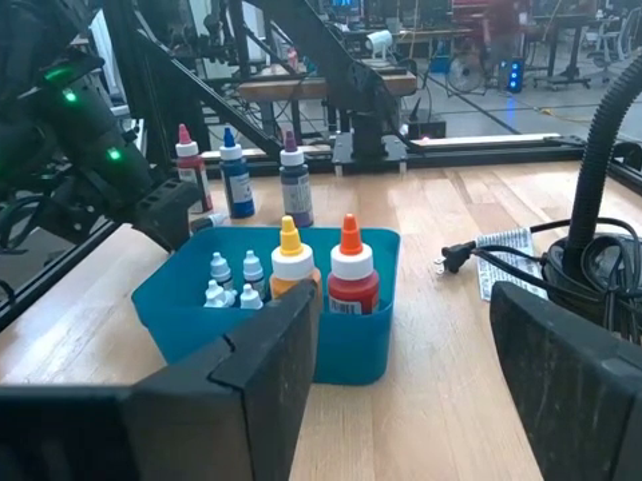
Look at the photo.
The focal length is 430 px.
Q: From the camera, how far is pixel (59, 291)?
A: 46.8 centimetres
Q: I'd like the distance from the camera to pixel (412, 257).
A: 46.2 centimetres
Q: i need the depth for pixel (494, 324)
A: 10.0 centimetres
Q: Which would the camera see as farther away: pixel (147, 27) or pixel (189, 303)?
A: pixel (147, 27)
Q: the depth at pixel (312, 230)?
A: 37.6 centimetres
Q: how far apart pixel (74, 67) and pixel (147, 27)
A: 35.7 centimetres
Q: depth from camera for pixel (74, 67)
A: 38.0 centimetres
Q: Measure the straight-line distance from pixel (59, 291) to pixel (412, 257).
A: 36.5 centimetres
